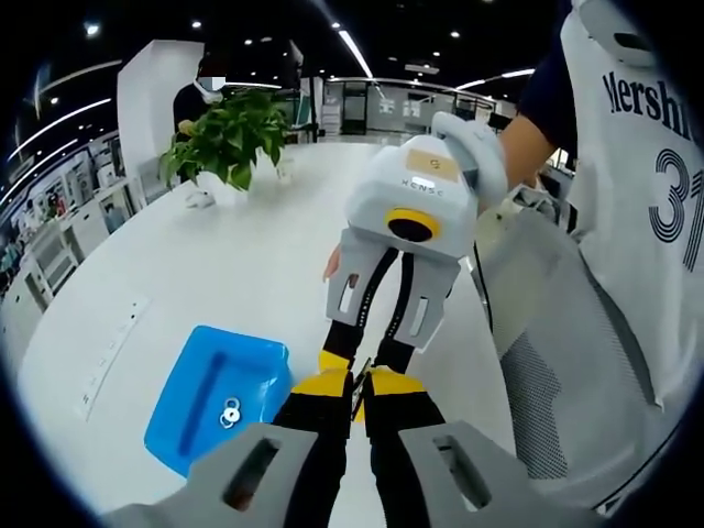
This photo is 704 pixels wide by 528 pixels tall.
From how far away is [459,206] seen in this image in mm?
92

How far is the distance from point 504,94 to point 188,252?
6.916 m

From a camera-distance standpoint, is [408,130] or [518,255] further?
[408,130]

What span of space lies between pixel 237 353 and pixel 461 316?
0.308m

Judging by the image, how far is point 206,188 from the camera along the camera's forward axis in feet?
1.928

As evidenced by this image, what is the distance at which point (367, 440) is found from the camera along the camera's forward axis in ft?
0.594

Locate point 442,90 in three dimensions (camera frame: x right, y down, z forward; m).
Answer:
(2.363, -4.779, 4.701)

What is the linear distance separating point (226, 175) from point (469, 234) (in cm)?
58.6

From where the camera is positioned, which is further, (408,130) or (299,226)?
(408,130)

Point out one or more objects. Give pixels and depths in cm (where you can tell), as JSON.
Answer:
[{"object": "tweezers", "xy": [359, 385]}, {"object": "potted plant", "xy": [227, 133], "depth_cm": 42.6}]

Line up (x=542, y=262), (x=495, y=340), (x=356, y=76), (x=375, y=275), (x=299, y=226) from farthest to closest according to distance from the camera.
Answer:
(x=356, y=76), (x=299, y=226), (x=495, y=340), (x=542, y=262), (x=375, y=275)

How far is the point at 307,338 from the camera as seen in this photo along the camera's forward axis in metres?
0.281

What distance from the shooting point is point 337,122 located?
18.987 ft

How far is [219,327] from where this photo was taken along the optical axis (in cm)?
28.2

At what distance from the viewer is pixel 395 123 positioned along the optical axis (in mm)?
5596

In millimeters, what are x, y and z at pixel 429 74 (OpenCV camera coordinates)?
(1860, -4859, 4192)

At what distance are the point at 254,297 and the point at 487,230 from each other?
7.608ft

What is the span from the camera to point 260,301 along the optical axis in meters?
0.327
